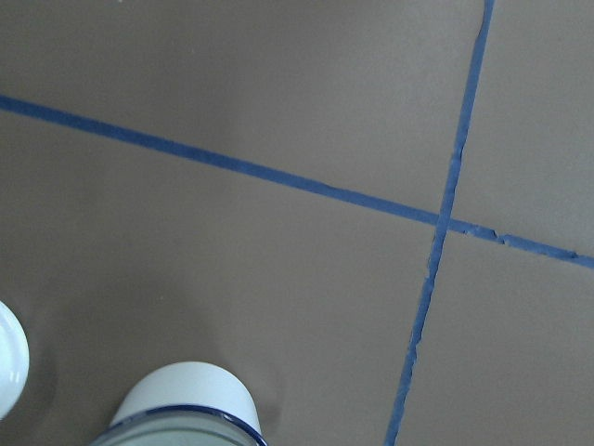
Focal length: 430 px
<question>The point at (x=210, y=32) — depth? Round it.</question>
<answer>12 inches</answer>
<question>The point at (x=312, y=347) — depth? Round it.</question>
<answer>13 inches</answer>
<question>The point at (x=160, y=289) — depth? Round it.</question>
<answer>12 inches</answer>
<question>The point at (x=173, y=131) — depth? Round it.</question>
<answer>12 inches</answer>
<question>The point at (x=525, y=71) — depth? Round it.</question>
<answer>14 inches</answer>
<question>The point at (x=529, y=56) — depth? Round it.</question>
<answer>14 inches</answer>
